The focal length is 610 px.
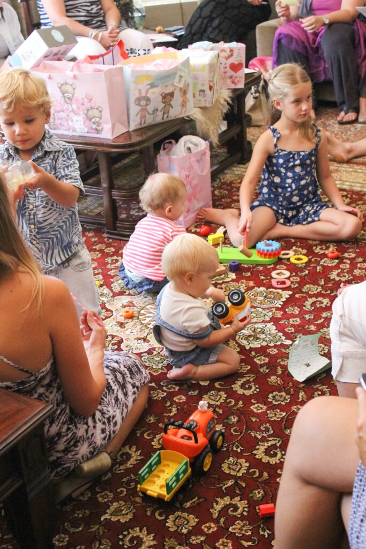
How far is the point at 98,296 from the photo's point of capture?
2.11 metres

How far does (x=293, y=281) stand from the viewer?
2.28m

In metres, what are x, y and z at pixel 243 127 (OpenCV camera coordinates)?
(0.34, -0.82, 3.41)

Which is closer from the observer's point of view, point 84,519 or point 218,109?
point 84,519

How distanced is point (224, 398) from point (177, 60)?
165 cm

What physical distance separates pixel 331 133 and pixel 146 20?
1.93m

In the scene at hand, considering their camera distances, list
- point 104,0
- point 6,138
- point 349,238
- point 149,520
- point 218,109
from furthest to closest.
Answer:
point 104,0, point 218,109, point 349,238, point 6,138, point 149,520

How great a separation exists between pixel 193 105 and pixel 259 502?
205cm

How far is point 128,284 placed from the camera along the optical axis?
232 centimetres

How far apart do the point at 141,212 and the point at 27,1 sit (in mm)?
1662

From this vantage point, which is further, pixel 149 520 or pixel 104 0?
pixel 104 0

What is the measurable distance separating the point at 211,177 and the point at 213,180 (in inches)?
1.2

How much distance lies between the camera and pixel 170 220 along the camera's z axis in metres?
2.29

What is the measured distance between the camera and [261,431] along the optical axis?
1587 mm

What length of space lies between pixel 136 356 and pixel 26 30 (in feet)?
8.99

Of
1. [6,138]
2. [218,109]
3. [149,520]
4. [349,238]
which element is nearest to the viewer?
[149,520]

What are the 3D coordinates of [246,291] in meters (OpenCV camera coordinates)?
(0.23, 0.06, 2.25)

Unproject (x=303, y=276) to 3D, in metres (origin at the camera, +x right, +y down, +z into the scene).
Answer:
(0.45, 0.01, 2.31)

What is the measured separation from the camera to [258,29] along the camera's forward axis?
13.7ft

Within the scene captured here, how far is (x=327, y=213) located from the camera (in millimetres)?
2541

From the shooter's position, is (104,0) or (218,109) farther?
(104,0)

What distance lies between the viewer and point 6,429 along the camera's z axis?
1003 mm

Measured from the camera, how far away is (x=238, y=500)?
54.7 inches
